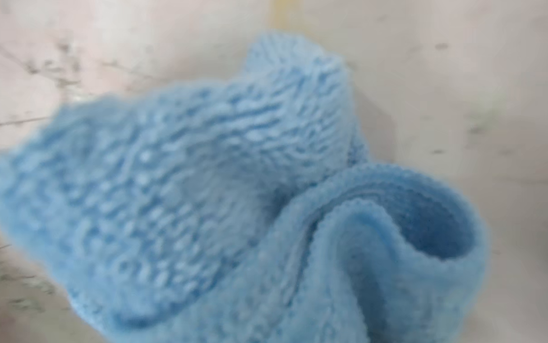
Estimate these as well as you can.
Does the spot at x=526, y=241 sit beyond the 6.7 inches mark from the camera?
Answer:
No
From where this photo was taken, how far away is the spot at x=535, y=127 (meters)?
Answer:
It's 0.070 meters away.
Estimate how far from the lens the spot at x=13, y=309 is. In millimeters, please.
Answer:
It's about 174 millimeters away.
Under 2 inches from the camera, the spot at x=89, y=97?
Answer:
No
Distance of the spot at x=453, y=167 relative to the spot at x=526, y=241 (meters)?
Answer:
Approximately 0.030 meters.
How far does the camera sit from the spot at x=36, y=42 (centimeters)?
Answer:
Close to 11.4 centimeters.
